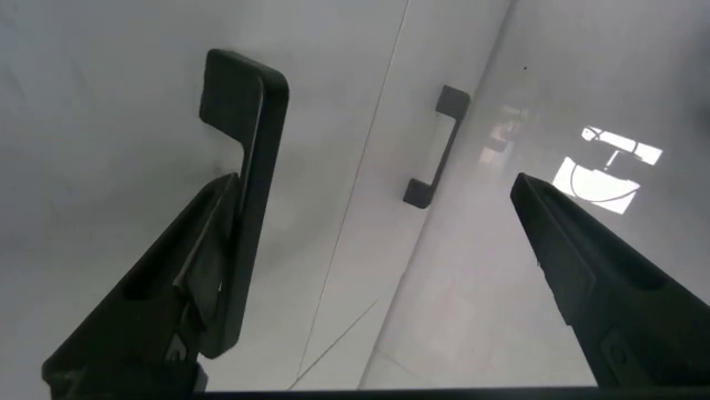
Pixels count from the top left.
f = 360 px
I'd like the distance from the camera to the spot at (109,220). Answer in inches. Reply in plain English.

The distance between the lens and the spot at (109,220) is 4.3in.

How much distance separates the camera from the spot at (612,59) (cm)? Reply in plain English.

The camera sees the spot at (612,59) at a depth of 39.8cm.

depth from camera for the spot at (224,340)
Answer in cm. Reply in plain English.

The spot at (224,340) appears at a camera distance of 13.3cm.

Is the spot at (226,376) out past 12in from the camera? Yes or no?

no

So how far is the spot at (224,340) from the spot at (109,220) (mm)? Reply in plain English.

The segment joining the spot at (224,340) and the spot at (109,220) has a length of 58mm.

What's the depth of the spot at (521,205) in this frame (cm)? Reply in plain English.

The camera sees the spot at (521,205) at a depth of 12.0cm.

